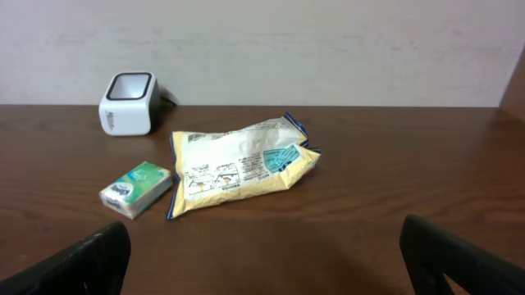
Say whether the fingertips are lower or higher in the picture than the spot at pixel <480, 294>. higher
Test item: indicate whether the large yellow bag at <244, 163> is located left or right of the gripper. left
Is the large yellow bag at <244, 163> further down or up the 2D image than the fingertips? up
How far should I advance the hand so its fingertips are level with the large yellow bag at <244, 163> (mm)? 221mm
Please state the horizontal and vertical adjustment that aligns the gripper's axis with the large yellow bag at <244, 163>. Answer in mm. 20mm left and 86mm down
